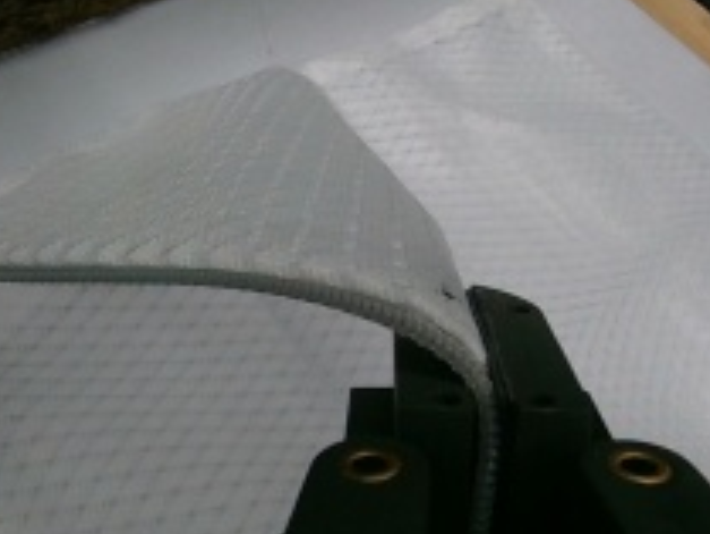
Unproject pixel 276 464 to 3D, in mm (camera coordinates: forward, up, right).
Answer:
(201, -54, -21)

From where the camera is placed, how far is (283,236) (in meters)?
0.099

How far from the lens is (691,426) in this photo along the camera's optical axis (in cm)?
23.0

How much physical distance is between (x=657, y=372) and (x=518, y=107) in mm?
118

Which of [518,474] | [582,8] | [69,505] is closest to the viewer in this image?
[518,474]

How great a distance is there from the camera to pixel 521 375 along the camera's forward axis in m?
0.084

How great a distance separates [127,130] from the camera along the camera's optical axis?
0.845 ft

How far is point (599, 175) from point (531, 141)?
2.9 centimetres

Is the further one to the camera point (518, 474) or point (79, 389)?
point (79, 389)

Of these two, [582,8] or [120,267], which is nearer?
[120,267]

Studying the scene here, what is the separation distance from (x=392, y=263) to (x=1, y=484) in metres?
0.143

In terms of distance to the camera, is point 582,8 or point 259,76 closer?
point 259,76

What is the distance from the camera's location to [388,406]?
3.57 inches

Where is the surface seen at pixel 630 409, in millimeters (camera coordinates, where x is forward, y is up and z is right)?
(230, -46, 89)

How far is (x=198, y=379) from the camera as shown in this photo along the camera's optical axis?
8.29 inches

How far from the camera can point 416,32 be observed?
310 mm

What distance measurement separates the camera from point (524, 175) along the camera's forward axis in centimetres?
27.5

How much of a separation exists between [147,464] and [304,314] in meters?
0.063

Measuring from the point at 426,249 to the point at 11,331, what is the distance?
0.477 feet

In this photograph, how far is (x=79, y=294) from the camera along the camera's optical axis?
21.8 cm

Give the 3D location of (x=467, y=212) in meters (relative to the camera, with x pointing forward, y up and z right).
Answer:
(0.262, 0.019, 0.040)

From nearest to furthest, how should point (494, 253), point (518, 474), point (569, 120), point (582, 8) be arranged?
point (518, 474), point (494, 253), point (569, 120), point (582, 8)

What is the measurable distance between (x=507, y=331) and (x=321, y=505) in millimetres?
39
